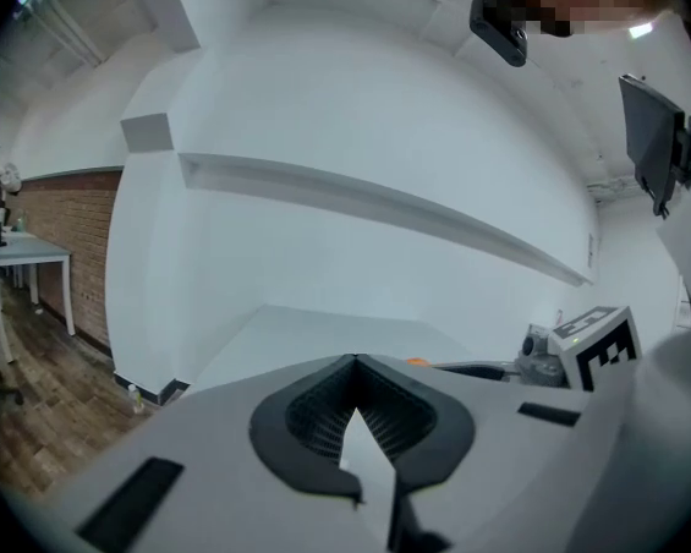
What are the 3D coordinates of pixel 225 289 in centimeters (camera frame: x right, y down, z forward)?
(-68.8, 8.0, 96.4)

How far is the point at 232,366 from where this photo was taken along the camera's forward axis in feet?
1.401

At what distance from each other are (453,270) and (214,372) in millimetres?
1393

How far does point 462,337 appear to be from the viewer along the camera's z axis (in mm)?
1279

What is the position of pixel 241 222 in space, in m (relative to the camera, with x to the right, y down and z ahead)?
(-0.587, -0.300, 0.940)

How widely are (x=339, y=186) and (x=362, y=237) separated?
0.336 metres

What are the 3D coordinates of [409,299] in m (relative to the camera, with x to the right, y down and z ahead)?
(0.414, 0.151, 1.164)

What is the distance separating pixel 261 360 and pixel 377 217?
949 millimetres

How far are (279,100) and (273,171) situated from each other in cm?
41.1

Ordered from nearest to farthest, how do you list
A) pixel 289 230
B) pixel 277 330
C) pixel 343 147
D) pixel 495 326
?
pixel 277 330 → pixel 343 147 → pixel 289 230 → pixel 495 326

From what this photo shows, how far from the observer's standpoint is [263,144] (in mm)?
765

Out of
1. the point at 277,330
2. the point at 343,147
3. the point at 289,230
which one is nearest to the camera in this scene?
the point at 277,330

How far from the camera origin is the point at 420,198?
0.958m

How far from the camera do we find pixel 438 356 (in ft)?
2.341

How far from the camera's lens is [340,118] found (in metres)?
0.809

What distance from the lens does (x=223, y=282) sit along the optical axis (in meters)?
0.957

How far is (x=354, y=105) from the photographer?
31.80 inches

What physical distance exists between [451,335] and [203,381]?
1.473 metres

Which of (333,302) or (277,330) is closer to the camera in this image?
(277,330)

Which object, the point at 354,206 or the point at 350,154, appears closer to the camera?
the point at 350,154

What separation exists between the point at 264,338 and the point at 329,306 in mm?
502

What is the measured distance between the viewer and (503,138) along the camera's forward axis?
3.282ft

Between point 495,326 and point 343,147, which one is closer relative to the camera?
point 343,147
